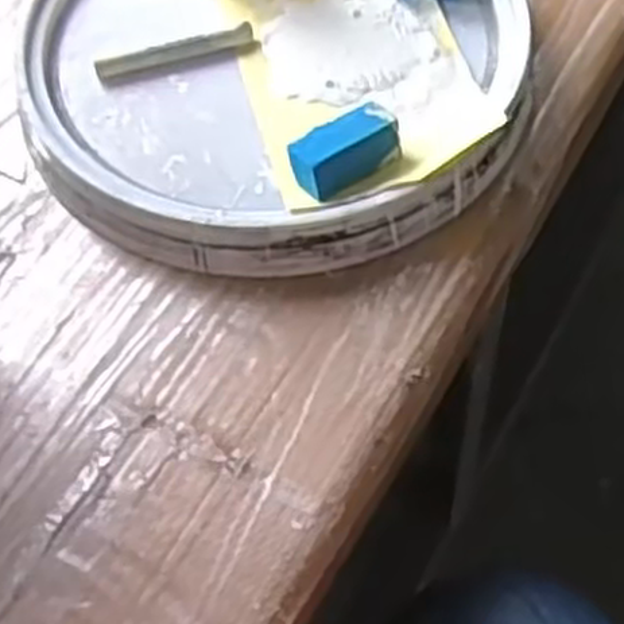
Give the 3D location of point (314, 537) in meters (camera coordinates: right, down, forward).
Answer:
(0.001, 0.104, 0.489)

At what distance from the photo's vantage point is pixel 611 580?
1269 millimetres

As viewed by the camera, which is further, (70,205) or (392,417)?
(70,205)

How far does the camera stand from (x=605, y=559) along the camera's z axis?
1274 mm

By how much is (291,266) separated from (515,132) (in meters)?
0.15

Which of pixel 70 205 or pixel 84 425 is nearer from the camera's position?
pixel 84 425

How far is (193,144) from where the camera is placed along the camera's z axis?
1.945 feet

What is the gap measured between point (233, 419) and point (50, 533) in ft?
0.33

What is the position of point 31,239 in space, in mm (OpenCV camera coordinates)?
(-153, -40, 586)

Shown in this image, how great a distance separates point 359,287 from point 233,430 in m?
0.10

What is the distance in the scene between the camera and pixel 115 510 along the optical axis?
19.57 inches

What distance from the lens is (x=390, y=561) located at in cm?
104.3

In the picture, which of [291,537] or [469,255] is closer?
[291,537]

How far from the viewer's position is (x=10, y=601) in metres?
0.48

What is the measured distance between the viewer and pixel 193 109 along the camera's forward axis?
60.7cm

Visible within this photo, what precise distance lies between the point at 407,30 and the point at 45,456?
319 millimetres

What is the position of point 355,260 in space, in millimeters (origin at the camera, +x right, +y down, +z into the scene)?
(23, -27, 562)

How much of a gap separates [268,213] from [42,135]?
0.14 meters

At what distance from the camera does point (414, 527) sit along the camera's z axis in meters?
1.04

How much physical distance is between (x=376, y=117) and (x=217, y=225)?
10.1cm

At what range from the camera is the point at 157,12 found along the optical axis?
0.65 meters
